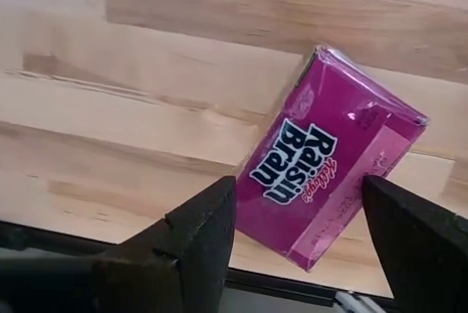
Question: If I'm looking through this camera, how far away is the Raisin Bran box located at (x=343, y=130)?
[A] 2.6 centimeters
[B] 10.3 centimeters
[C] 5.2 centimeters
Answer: [B] 10.3 centimeters

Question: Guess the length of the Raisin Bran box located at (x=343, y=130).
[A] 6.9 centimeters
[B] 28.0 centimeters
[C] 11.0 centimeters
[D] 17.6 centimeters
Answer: [A] 6.9 centimeters

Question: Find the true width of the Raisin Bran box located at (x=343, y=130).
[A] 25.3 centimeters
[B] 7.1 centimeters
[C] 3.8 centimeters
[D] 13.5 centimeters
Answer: [C] 3.8 centimeters

